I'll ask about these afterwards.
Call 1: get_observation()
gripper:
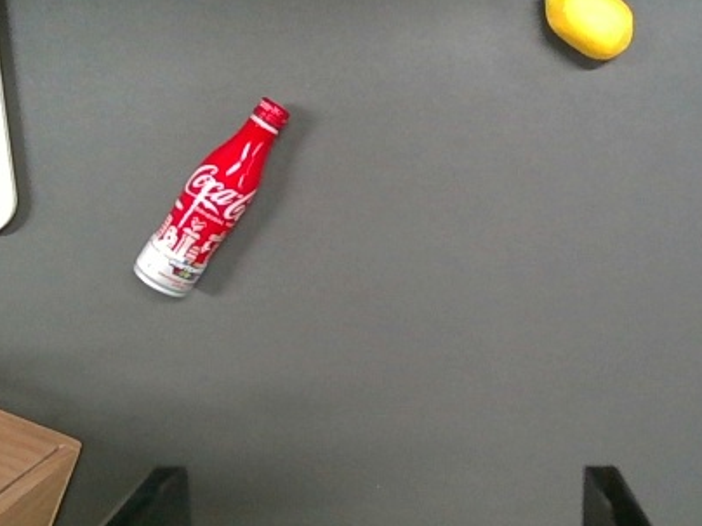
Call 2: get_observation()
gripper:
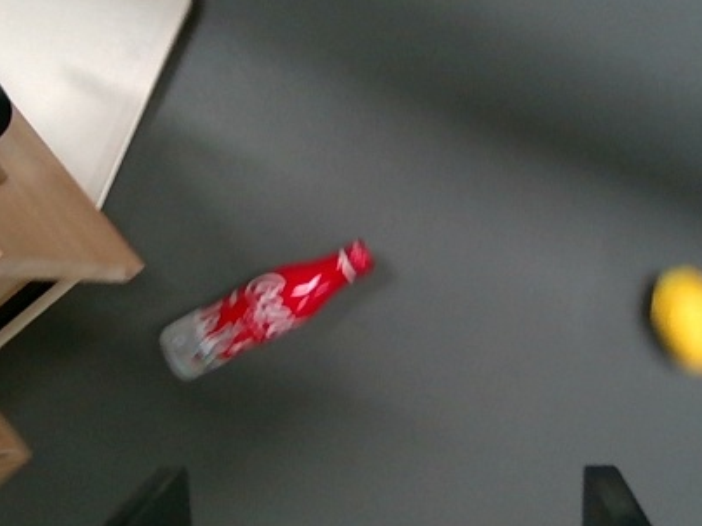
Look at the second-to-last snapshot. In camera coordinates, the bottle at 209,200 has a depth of 567 millimeters.
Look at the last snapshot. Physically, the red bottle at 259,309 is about 195 millimeters in length.
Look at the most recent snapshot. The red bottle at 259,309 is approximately 52 millimeters in width.
